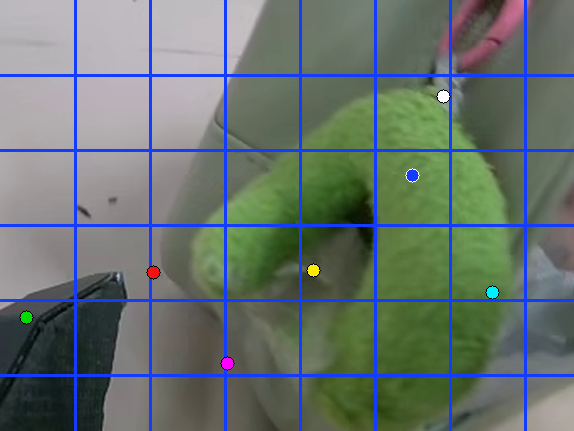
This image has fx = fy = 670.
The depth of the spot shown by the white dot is 4.6 inches.
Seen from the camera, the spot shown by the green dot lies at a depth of 3.1 inches.
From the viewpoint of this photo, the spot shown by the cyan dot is 3.6 inches away.
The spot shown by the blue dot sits 3.9 inches from the camera.
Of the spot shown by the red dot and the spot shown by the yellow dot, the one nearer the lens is the spot shown by the yellow dot.
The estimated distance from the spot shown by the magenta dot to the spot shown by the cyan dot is 4.5 inches.
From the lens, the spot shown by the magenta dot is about 7.5 inches away.
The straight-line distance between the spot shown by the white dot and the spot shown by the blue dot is 1.0 inches.
